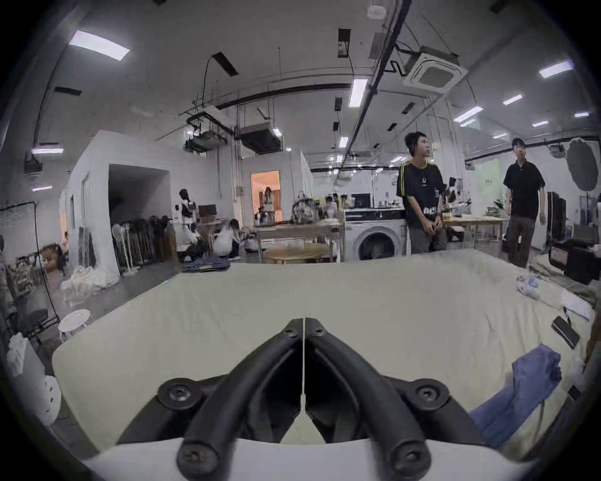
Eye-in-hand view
**Question:** Estimate the camera's range to pixel (x=233, y=154). (Unit: feet) Use a full sentence.
**Answer:** The distance from the camera to pixel (x=233, y=154) comes out to 18.6 feet.

**Question:** Camera distance of pixel (x=438, y=142) in feet? Tell me briefly.
**Answer:** Pixel (x=438, y=142) is at a depth of 15.2 feet.

**Question:** Quick sanity check: pixel (x=320, y=99) more than 38 feet out from the camera? Reply YES or NO.
**Answer:** NO.

**Question:** Next: depth of pixel (x=388, y=252) minus depth of pixel (x=444, y=246). (Unit: feet) Use a full sentence.
**Answer:** Subtracting the depth of pixel (x=444, y=246) from that of pixel (x=388, y=252) gives 1.1 feet.

**Question:** Need depth of pixel (x=261, y=318) from the camera. (Unit: feet) Tell me briefly.
**Answer:** From the lens, pixel (x=261, y=318) is about 1.7 feet away.

**Question:** Camera-to-pixel (x=157, y=239) range in feet? Tell me briefly.
**Answer:** Judging by eye, pixel (x=157, y=239) is 12.0 feet from the camera.

**Question:** How distant is pixel (x=261, y=318) from pixel (x=320, y=99) in feet? Use a full sentence.
**Answer:** In the real scene, pixel (x=320, y=99) and pixel (x=261, y=318) are separated by 24.7 feet, point to point.

